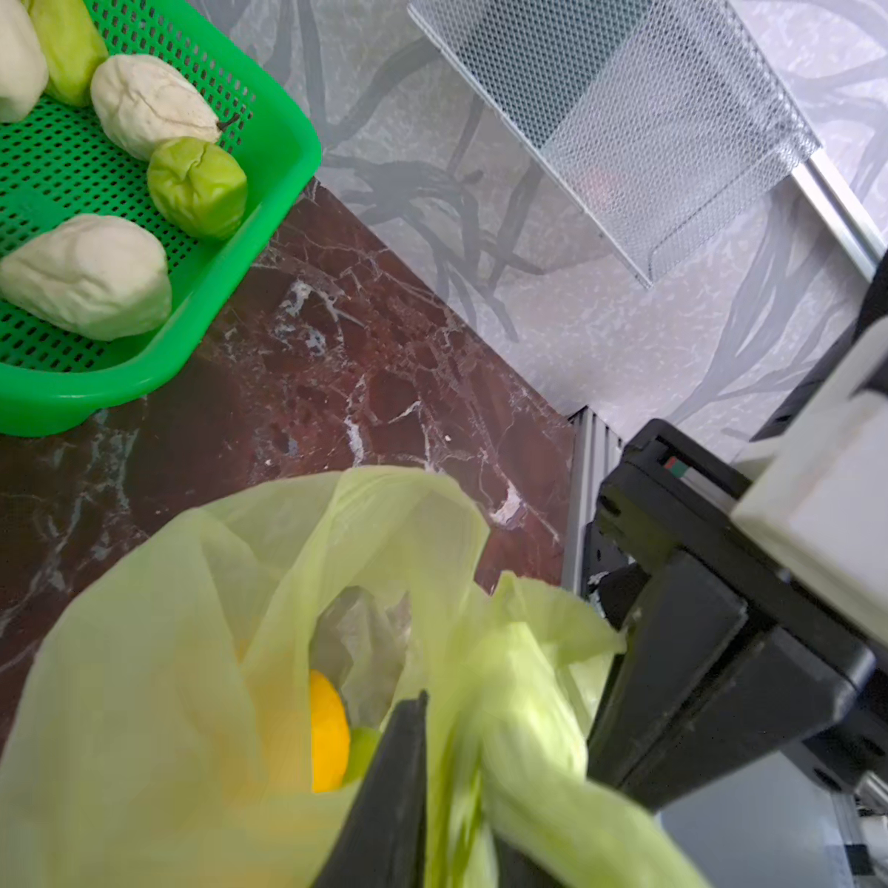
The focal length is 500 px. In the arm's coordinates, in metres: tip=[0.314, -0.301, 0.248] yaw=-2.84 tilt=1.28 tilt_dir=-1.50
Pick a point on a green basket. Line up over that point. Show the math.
Green basket: pixel (17, 374)
Where the gripper would land: (154, 838)
Gap right in the picture ≈ -0.124 m
Gap up in the picture ≈ 0.129 m
Picture right, in the arm's axes = (cos(yaw), sin(yaw)) = (cos(-2.84), sin(-2.84)) = (-0.955, -0.297)
Picture up, in the arm's axes = (-sin(yaw), cos(yaw)) = (0.297, -0.955)
Move = gap right · picture right + gap up · picture up = -0.124 · (-0.955, -0.297) + 0.129 · (0.297, -0.955) = (0.157, -0.086) m
Target = tip + move = (0.314, -0.301) + (0.157, -0.086) = (0.471, -0.387) m
Length of the move = √(0.157² + (-0.086)²) = 0.179 m
Lined up already (within 0.02 m)? 0.179 ≥ 0.02, so no
